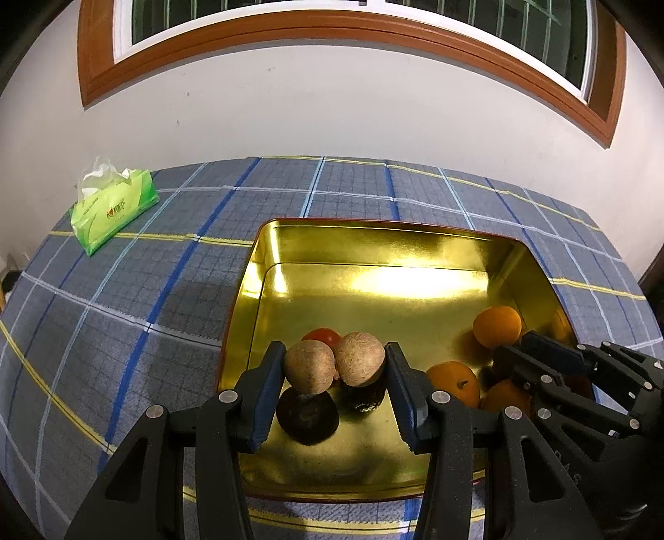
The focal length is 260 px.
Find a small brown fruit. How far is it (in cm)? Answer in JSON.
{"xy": [310, 372], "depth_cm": 10.0}
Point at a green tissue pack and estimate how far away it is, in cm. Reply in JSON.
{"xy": [120, 199], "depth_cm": 23.2}
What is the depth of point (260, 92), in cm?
39.8
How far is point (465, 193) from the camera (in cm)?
34.4
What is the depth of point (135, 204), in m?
0.257
